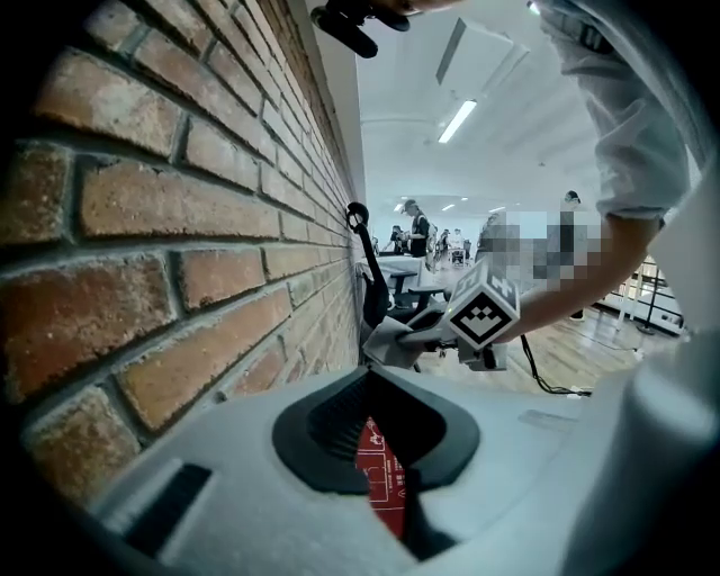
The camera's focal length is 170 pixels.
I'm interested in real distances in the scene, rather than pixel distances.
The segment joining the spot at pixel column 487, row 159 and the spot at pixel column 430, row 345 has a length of 479.9 centimetres.
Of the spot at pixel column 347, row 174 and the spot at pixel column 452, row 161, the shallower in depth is the spot at pixel column 347, row 174.
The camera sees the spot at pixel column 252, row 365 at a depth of 15.8 centimetres.
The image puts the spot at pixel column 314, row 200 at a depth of 42.1 centimetres.
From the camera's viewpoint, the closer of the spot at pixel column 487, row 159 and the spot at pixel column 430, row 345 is the spot at pixel column 430, row 345.
